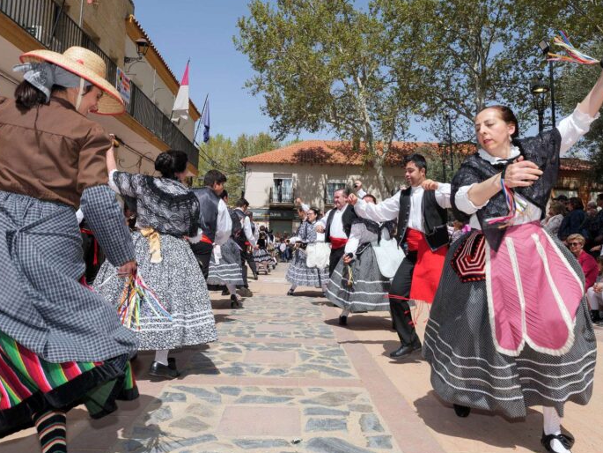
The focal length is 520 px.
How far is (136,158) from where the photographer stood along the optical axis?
18166mm

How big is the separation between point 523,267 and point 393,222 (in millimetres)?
3841

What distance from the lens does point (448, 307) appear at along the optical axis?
3.28 metres

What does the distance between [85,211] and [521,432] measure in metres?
2.85

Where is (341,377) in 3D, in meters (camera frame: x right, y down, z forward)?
(0.32, 1.23, 4.32)

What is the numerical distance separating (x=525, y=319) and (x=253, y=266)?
12.3 m

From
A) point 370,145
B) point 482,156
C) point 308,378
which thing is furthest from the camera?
point 370,145

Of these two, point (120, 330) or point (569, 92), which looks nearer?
point (120, 330)

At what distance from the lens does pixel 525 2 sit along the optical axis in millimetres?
21181

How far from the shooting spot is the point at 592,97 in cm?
288

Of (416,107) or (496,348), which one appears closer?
(496,348)

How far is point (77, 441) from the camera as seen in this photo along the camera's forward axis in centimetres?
275

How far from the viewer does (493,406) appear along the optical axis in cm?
292

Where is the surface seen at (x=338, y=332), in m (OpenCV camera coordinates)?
(0.44, 1.30, 6.52)

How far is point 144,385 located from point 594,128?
12.5 m

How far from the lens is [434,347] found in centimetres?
337

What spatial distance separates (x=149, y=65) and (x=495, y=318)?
20.2 m

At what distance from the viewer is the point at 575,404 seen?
4.00 metres

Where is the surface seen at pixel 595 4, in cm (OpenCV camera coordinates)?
(1019, -773, 1907)

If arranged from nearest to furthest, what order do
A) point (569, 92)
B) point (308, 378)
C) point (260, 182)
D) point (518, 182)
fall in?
1. point (518, 182)
2. point (308, 378)
3. point (569, 92)
4. point (260, 182)

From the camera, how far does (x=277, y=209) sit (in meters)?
41.2

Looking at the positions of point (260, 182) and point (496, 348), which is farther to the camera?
point (260, 182)

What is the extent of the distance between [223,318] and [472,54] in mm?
23506
